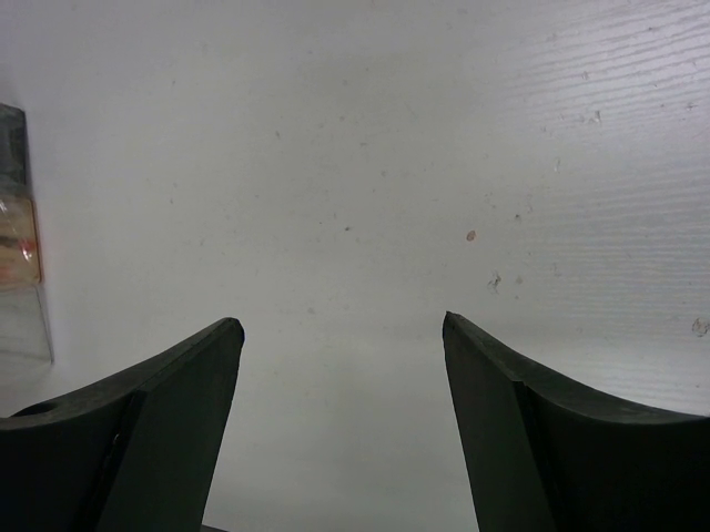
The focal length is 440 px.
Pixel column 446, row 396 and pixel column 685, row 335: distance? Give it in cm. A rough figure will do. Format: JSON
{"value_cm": 12}

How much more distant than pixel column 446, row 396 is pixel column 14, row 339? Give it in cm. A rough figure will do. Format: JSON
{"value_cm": 11}

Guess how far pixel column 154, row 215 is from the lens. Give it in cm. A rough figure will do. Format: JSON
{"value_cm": 31}

